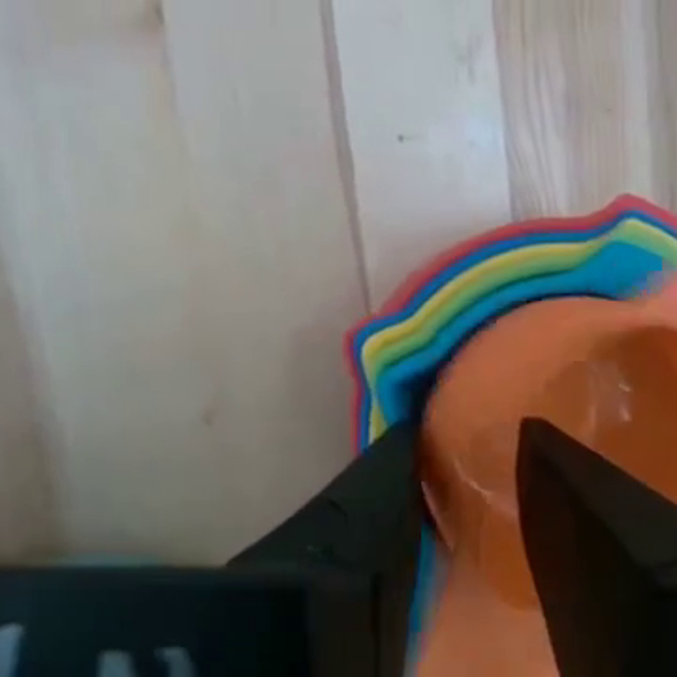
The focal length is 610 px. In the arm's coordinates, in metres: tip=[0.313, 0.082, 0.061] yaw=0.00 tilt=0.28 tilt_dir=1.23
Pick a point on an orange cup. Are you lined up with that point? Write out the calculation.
Orange cup: pixel (617, 367)
Going straight down, the gripper lands at: (470, 445)
Offset right in the image ≈ 0.031 m
Offset up in the image ≈ 0.013 m
Image right, in the arm's axes = (cos(yaw), sin(yaw)) = (cos(0.00), sin(0.00)) = (1.000, 0.000)
Image up, in the arm's axes = (-sin(yaw), cos(yaw)) = (0.000, 1.000)
Move = offset right × image right + offset up × image up = 0.031 × (1.000, 0.000) + 0.013 × (0.000, 1.000) = (0.031, 0.013) m
Goal = tip + move = (0.313, 0.082) + (0.031, 0.013) = (0.344, 0.095) m
Distance to move = √(0.031² + 0.013²) = 0.034 m
Lined up (within 0.02 m)? 0.034 ≥ 0.02, so no
